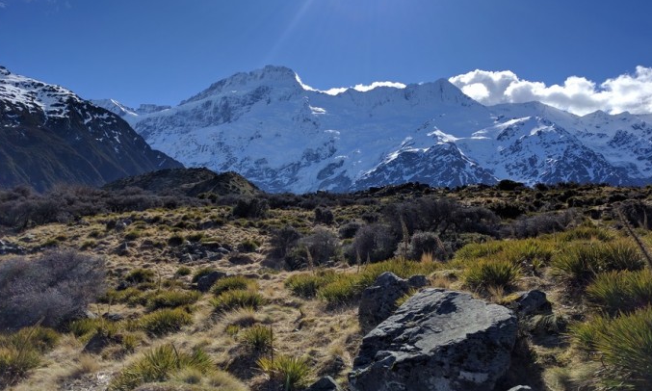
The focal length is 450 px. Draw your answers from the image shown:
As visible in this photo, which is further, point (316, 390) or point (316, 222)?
point (316, 222)

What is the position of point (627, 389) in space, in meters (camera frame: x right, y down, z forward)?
(2.72, 1.75, 4.09)

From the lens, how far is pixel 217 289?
1301 centimetres

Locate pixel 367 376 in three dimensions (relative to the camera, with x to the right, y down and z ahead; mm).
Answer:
(478, 2091, 5212)

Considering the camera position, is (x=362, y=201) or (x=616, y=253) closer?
(x=616, y=253)

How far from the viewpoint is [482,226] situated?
71.2 feet

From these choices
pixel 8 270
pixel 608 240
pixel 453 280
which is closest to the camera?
pixel 453 280

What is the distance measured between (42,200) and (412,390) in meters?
36.4

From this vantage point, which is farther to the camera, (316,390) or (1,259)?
(1,259)

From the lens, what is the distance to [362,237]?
18401mm

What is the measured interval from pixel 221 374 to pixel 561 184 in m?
54.0

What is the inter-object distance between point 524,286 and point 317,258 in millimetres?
12030

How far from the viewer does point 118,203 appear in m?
41.7

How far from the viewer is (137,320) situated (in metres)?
10.5

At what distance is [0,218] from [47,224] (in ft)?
12.5

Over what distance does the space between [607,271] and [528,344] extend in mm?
2189

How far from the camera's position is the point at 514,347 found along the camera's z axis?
5.42 metres

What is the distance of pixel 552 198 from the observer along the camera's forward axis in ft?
122

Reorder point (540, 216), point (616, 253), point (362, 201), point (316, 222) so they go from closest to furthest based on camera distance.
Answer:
point (616, 253), point (540, 216), point (316, 222), point (362, 201)

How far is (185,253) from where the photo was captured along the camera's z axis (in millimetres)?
21495

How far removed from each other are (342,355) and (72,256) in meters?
11.1

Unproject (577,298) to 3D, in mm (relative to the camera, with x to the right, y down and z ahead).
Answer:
(3740, 1529, 6751)

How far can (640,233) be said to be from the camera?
11.6m
